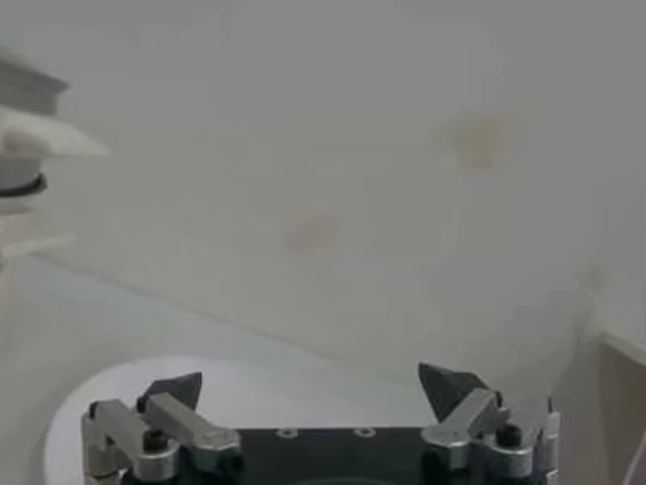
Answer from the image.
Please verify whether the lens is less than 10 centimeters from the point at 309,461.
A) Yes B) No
B
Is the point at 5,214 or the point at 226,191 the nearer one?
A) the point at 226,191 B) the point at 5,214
B
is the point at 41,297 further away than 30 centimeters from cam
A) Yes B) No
A
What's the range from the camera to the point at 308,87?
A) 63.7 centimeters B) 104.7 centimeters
A
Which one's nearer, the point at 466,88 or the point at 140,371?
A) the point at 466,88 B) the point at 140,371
B
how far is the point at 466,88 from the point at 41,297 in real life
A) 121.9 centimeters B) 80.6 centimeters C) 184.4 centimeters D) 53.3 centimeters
D
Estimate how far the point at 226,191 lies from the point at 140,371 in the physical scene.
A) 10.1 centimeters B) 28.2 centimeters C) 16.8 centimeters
B
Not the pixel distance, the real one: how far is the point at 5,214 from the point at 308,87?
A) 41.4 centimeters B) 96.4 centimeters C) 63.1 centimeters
A
